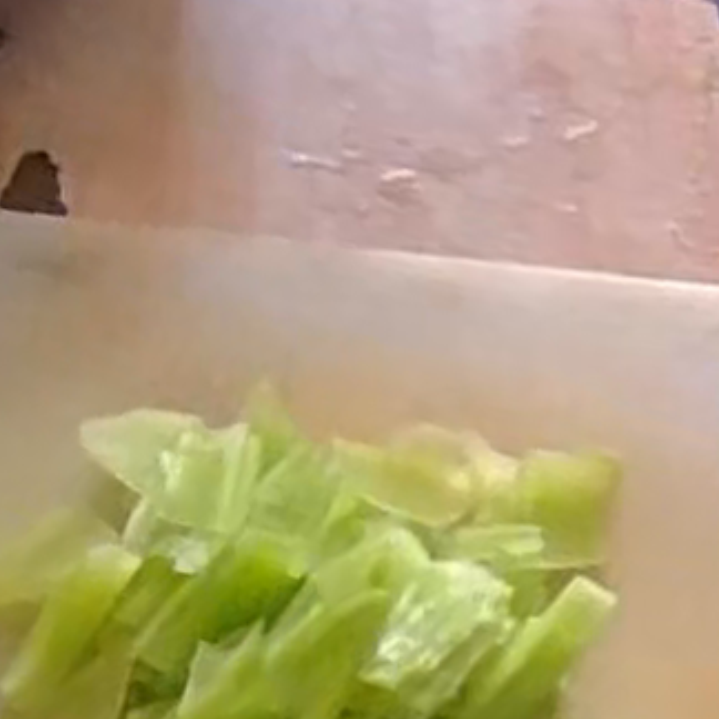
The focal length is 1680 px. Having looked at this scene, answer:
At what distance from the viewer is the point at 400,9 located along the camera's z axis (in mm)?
646

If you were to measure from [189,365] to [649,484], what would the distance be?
0.458ft

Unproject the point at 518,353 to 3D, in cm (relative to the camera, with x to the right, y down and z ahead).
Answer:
(4.8, -0.2, 52.2)

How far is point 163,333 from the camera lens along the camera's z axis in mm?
517

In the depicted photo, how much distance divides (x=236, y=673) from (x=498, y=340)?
16.6 centimetres

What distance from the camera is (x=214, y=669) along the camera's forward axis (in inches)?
15.62

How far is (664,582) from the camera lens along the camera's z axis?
47.5 centimetres

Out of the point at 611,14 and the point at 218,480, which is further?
the point at 611,14

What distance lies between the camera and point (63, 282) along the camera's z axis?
0.527 meters

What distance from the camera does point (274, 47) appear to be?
2.074 feet

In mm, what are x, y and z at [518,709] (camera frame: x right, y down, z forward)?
(39, 87, 430)

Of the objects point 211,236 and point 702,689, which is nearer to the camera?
point 702,689

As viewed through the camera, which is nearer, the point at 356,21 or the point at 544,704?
the point at 544,704

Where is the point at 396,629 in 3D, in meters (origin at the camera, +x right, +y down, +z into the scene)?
(0.008, 0.065, 0.410)

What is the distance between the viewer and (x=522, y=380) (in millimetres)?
517

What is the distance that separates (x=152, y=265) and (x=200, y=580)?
5.93 inches

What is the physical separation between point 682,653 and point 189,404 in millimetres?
156

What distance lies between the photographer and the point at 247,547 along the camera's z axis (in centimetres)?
42.3

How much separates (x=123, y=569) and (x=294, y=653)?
5.2 centimetres

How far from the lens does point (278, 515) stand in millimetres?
437

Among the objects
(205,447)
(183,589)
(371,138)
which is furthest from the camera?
(371,138)

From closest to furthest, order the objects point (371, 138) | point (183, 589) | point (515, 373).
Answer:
1. point (183, 589)
2. point (515, 373)
3. point (371, 138)

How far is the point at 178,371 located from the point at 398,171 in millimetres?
128
